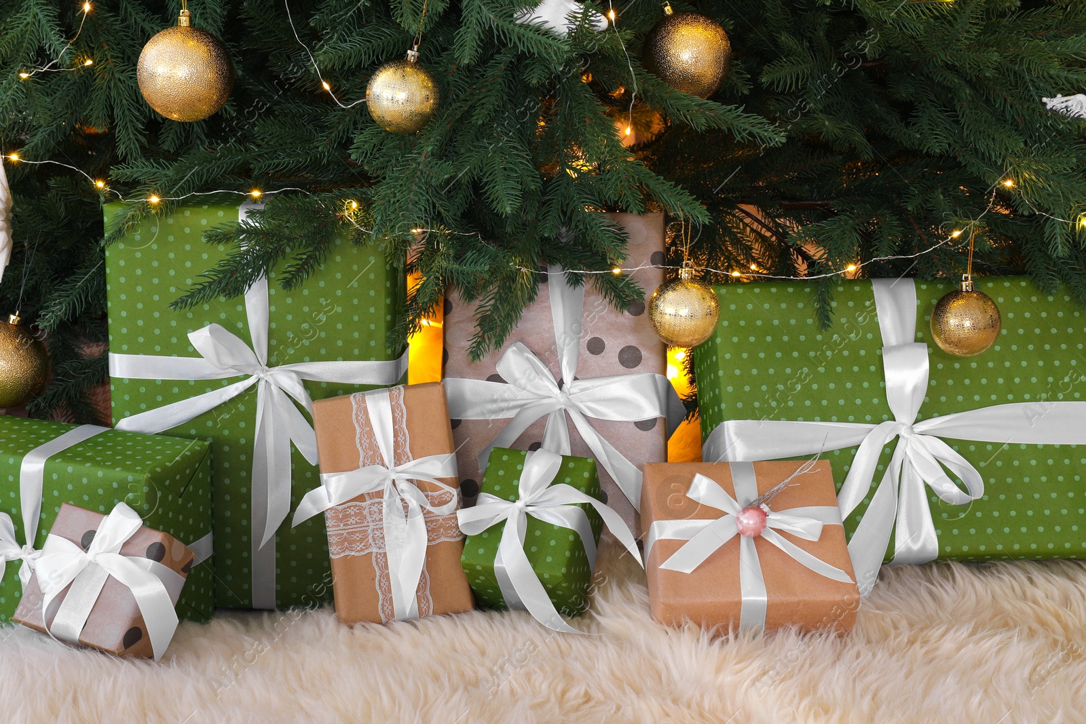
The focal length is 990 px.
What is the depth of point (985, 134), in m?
0.81
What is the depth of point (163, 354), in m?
0.88
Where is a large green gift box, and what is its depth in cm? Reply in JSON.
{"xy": [249, 385], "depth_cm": 87.8}
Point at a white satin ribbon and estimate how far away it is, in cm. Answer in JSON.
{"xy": [269, 410], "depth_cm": 88.2}
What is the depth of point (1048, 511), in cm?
88.8
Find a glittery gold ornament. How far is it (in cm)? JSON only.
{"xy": [184, 72], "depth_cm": 78.5}
